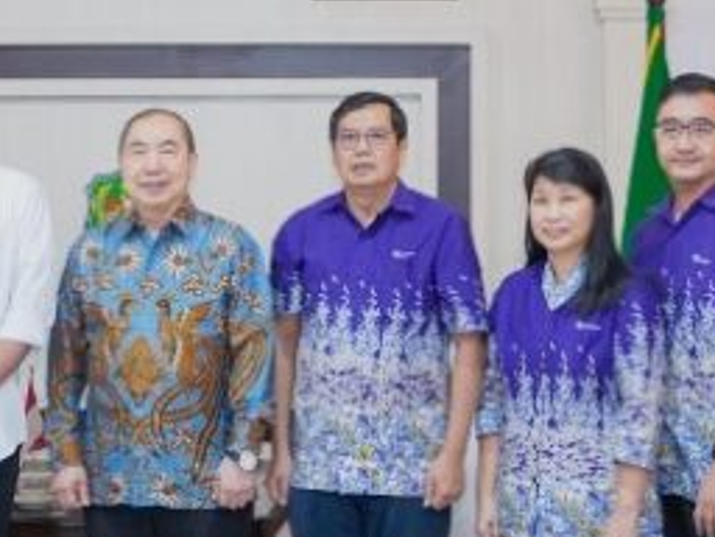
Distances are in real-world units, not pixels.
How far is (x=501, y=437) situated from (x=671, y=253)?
49cm

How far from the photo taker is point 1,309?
3616 millimetres

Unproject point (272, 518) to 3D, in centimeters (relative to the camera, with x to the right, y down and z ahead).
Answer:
(-19, 55, 388)

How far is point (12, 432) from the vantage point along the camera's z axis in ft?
11.8

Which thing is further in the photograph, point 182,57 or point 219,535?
point 182,57

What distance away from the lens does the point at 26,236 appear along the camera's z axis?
11.9ft

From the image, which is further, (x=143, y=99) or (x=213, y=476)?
(x=143, y=99)

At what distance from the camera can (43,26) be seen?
192 inches

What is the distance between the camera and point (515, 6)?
4.99m

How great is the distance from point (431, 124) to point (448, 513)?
67.6 inches

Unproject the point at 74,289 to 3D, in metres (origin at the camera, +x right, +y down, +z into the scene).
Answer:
(-0.58, 0.04, 3.50)

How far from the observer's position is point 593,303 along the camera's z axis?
3259 millimetres

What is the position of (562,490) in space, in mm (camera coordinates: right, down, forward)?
(379, 413, 3309)

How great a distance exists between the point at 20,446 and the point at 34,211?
0.50m

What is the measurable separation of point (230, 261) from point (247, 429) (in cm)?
34

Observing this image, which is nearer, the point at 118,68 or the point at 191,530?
the point at 191,530

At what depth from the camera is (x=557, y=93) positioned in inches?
197

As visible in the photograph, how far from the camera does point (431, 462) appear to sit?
11.4 feet

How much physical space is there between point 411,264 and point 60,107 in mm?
1807

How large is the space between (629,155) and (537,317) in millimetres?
1729

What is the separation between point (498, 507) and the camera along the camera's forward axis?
3440 millimetres
